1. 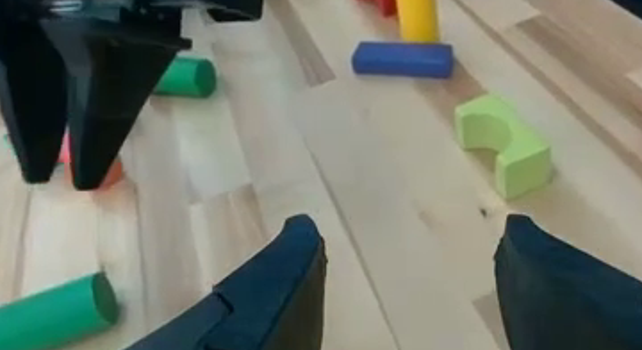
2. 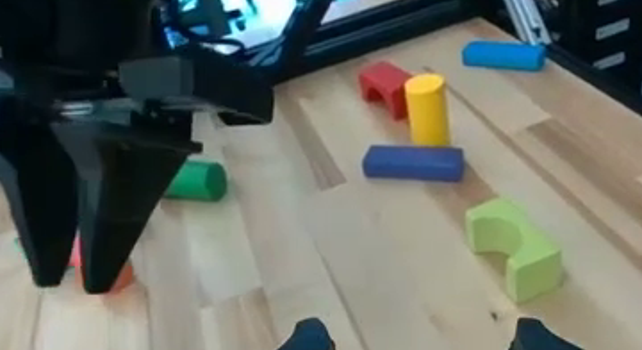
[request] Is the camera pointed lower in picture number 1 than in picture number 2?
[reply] Yes.
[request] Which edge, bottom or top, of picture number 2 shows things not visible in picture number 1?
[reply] Top.
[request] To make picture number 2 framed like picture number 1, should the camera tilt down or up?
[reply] Down.
